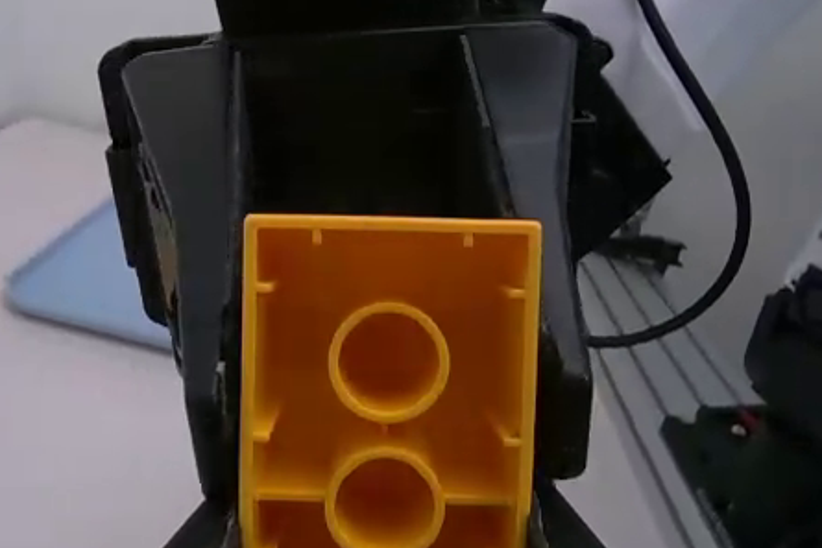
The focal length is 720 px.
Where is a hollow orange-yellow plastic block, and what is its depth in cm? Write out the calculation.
Location: (392, 329)
Opposite edges: (240, 452), (530, 457)
Size in pixels = √((530 − 240)² + (457 − 452)²) = 290 px
Real size ≈ 3.0 cm
Depth = focal length × real size ÷ size in pixels = 720 × 3.0 ÷ 290 = 7.4 cm
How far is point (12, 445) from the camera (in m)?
0.421
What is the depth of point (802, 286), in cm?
38.6
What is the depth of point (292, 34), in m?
0.143
